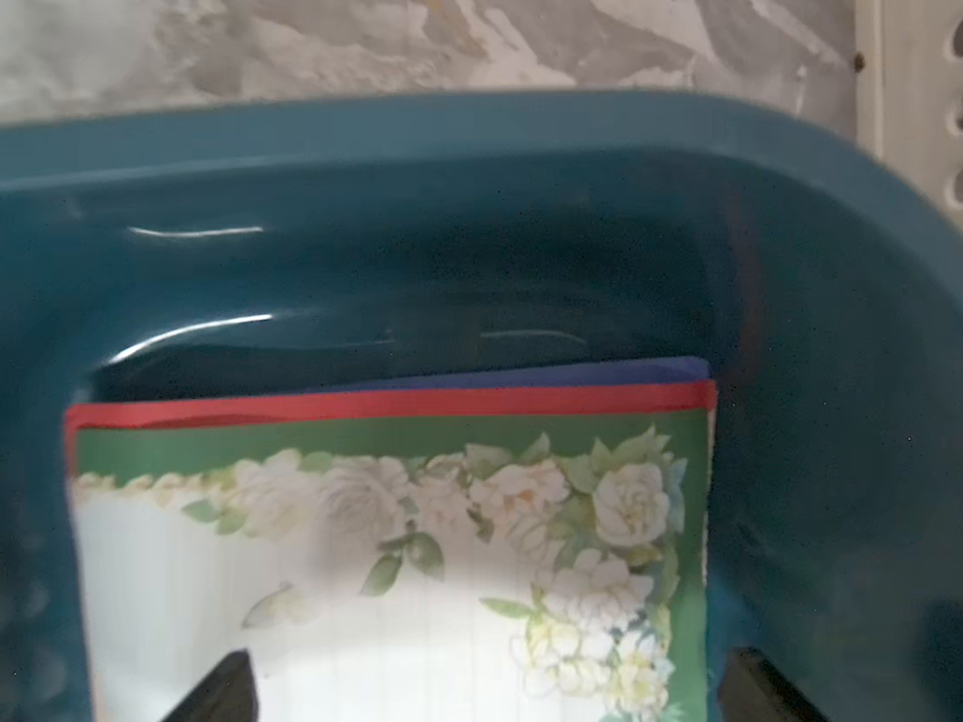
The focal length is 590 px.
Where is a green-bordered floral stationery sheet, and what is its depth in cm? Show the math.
Location: (451, 574)
Endpoints: (88, 646), (703, 646)
Size in pixels = 703 - 88 = 615 px
Actual size ≈ 11.8 cm
Distance = focal length · actual size / size in pixels = 590 · 11.8 / 615 = 11.3 cm
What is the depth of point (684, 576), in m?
0.114
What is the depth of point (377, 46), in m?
0.120
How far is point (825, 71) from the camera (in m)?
0.128
